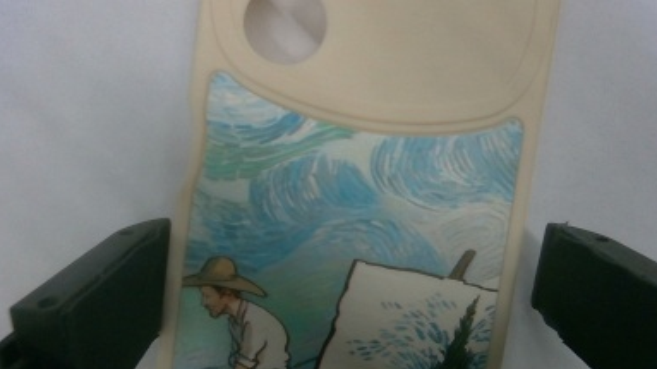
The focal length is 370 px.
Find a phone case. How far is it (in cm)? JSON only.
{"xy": [347, 230], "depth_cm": 7.8}
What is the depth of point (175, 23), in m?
0.10
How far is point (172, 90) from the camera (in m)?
0.10
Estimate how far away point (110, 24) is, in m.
0.10
